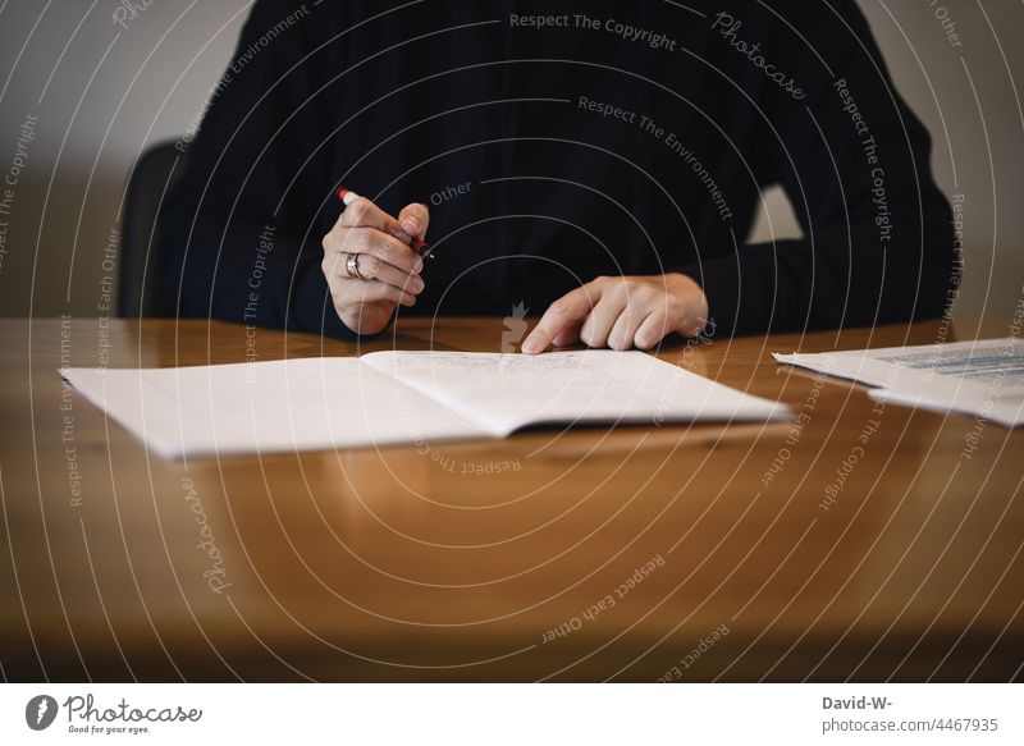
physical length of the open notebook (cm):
39.5
